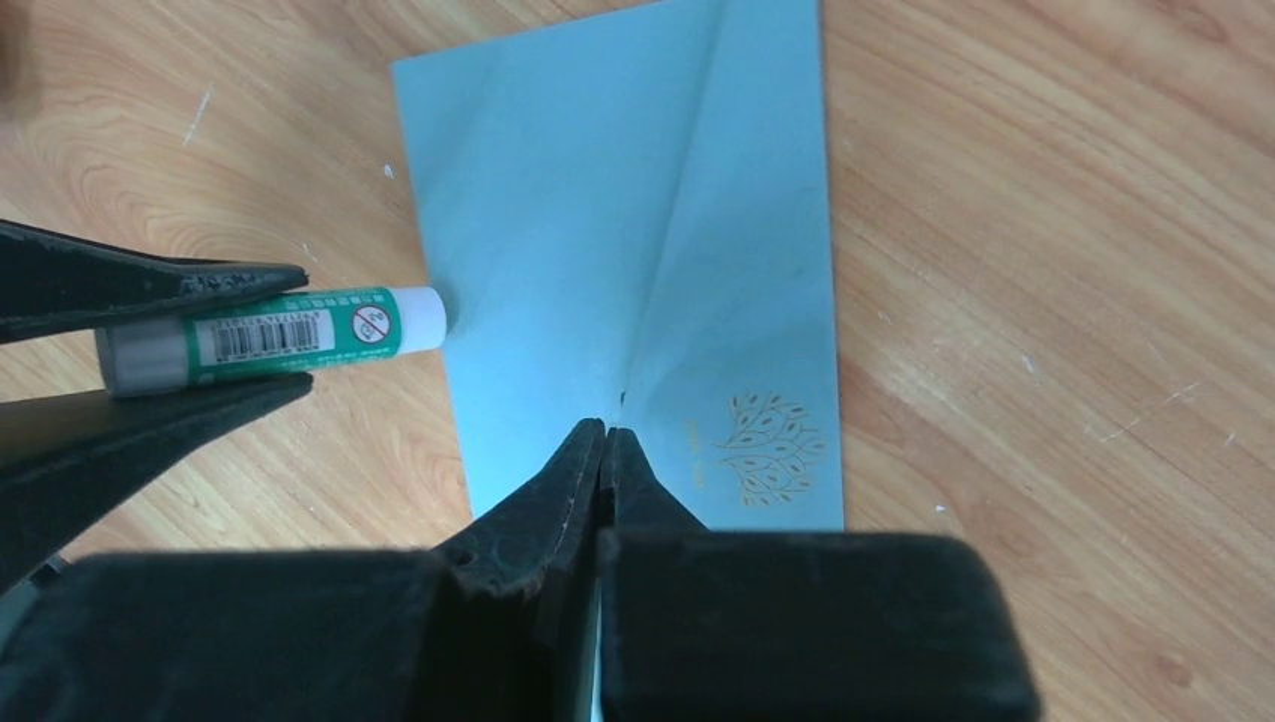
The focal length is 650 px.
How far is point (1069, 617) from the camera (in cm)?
15.6
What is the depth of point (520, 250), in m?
0.17
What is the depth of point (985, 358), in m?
0.15
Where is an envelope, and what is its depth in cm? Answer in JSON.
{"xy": [612, 134], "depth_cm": 16.0}
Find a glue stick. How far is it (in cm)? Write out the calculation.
Location: (298, 331)
Endpoints: (266, 300), (277, 373)
Apparent span = sqrt((277 - 266)^2 + (373 - 300)^2) = 74 px
Actual span: about 1.6 cm
Distance from the camera = focal length * actual span / apparent span = 650 * 1.6 / 74 = 14.1 cm
